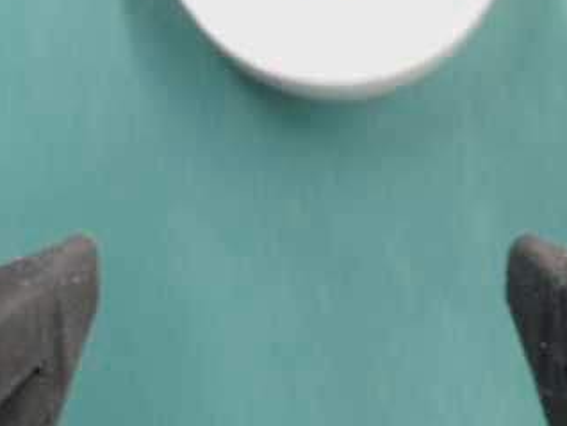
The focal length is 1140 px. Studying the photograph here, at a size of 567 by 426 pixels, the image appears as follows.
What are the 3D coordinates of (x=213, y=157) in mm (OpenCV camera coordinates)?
(-16, -12, 252)

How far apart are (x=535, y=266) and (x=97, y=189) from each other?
0.420 feet

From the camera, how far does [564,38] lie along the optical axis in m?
0.249

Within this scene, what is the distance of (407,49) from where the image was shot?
0.234 m

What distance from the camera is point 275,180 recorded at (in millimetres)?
250

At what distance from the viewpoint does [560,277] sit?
14.1cm

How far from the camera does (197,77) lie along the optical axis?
254 mm

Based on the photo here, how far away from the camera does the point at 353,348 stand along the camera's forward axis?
246 mm

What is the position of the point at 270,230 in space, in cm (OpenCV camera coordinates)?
(-0.3, 0.4, 24.9)

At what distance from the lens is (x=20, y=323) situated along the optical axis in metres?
0.132

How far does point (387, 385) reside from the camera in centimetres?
24.4

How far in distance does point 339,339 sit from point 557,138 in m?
0.064

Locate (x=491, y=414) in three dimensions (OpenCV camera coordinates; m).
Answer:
(0.044, 0.043, 0.243)

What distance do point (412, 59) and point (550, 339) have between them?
101mm

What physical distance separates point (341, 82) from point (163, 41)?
4.5 centimetres

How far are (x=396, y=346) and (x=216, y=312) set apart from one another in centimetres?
4.0

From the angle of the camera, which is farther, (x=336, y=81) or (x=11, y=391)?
(x=336, y=81)

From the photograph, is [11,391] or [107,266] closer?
[11,391]

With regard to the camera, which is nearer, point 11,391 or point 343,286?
point 11,391

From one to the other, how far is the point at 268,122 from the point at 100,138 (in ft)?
0.124

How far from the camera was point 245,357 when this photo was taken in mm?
247
